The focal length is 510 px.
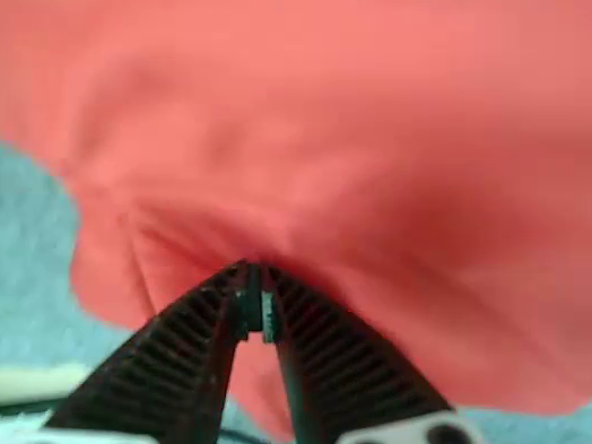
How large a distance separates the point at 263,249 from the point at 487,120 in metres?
0.070

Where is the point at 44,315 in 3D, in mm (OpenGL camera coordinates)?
(-91, -34, -187)

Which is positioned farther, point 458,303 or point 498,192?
point 458,303

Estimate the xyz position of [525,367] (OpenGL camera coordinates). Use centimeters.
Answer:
(7.4, -4.7, -16.7)

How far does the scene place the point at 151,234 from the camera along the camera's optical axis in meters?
0.154

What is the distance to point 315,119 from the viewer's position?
12.3cm

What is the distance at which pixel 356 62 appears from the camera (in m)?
0.113

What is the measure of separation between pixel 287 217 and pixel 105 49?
61 mm

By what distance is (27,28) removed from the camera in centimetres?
12.0

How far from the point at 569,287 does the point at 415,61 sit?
0.079m

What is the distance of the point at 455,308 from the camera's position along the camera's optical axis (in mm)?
156

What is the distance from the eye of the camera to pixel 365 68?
0.374ft

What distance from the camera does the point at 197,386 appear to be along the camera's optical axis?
91 mm

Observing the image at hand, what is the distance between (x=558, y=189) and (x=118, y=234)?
12.2cm

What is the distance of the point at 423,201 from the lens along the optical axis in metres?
0.133

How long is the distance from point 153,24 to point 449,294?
10.8cm

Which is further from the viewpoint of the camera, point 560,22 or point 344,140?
point 344,140

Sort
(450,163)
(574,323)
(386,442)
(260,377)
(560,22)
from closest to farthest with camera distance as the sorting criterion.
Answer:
(386,442) → (560,22) → (450,163) → (574,323) → (260,377)

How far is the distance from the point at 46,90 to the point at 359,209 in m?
0.086

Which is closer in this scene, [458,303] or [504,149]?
[504,149]

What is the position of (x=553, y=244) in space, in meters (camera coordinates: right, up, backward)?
(0.067, -0.006, -0.135)

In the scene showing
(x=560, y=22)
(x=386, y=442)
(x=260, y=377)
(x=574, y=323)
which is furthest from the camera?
(x=260, y=377)

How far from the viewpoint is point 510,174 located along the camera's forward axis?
0.124 metres
